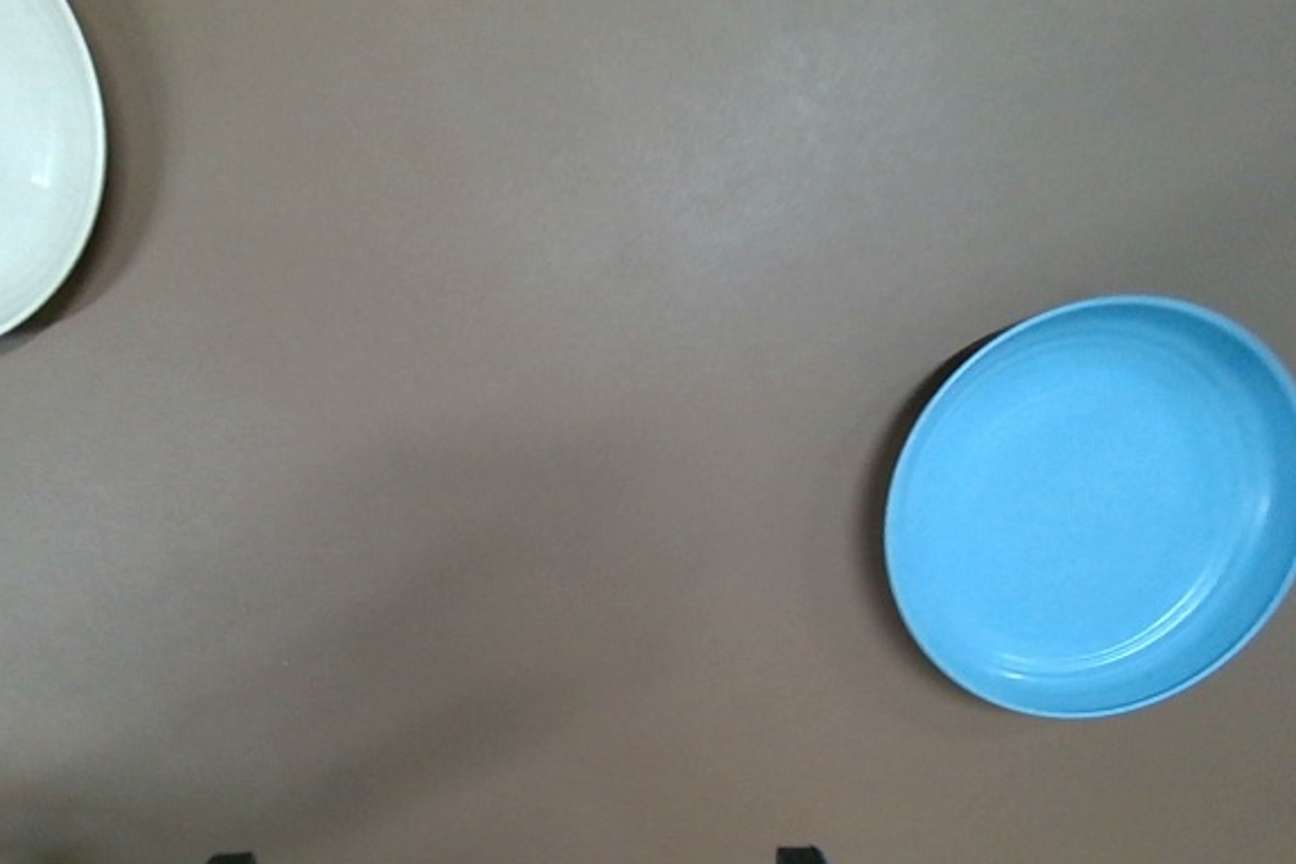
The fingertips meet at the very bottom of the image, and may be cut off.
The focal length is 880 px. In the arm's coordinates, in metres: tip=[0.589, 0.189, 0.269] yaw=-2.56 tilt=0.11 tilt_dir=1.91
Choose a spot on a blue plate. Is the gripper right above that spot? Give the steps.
Blue plate: at (1093, 507)
Where the gripper would land: (563, 544)
Error right in the image ≈ 0.257 m
Error up in the image ≈ 0.016 m
Image right, in the arm's axes = (cos(yaw), sin(yaw)) = (cos(-2.56), sin(-2.56)) = (-0.836, -0.549)
Image up, in the arm's axes = (-sin(yaw), cos(yaw)) = (0.549, -0.836)
Move = error right · image right + error up · image up = 0.257 · (-0.836, -0.549) + 0.016 · (0.549, -0.836) = (-0.206, -0.154) m
Goal = tip + move = (0.589, 0.189) + (-0.206, -0.154) = (0.383, 0.035) m
Length of the move = √((-0.206)² + (-0.154)²) = 0.257 m
Lined up (within 0.02 m)? 0.257 ≥ 0.02, so no
